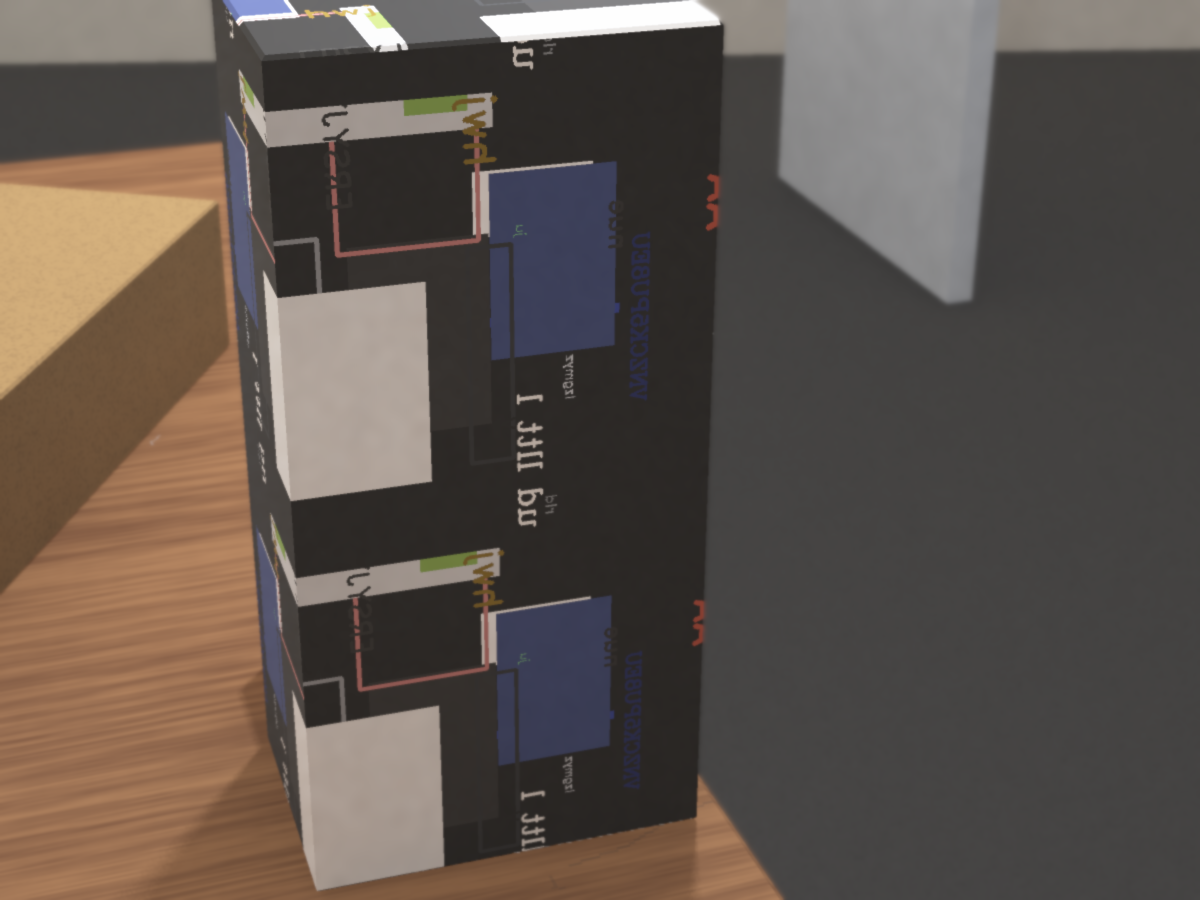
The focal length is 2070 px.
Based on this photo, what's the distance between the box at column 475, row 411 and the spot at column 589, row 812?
About 4.0 inches

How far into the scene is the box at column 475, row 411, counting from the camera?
About 15.4 inches

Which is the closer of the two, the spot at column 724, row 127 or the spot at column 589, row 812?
The spot at column 589, row 812

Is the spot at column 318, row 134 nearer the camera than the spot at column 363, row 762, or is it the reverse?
The spot at column 318, row 134

